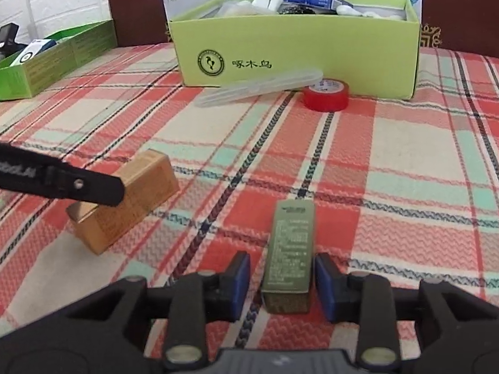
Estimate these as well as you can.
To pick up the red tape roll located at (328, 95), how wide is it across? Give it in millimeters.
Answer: About 46 millimeters
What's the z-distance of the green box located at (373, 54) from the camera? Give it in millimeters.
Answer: About 308 millimeters
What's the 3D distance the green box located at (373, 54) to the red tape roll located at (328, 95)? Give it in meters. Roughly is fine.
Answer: About 0.06 meters
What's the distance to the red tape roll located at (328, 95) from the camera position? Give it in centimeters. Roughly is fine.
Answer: About 31 centimeters
